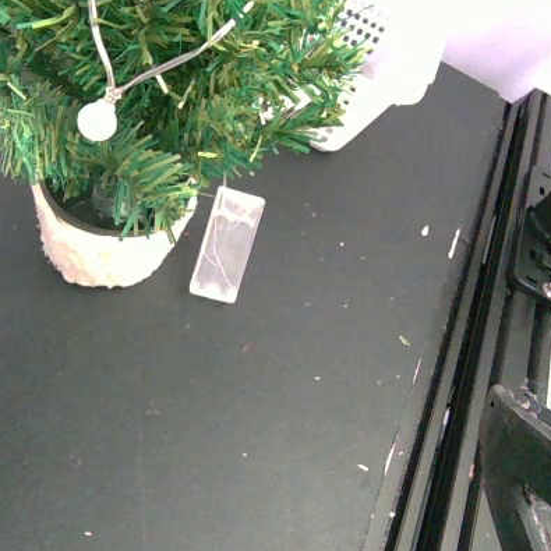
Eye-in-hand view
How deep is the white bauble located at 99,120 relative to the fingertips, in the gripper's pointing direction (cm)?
14.2 cm
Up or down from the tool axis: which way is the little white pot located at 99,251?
Down
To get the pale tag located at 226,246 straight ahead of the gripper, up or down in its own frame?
Down
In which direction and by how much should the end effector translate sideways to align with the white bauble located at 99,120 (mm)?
52 mm to the left
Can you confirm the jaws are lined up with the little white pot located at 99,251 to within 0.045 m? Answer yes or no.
No
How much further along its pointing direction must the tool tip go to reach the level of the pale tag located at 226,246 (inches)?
10.5 in
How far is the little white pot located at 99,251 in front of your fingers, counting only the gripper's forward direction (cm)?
21.7 cm
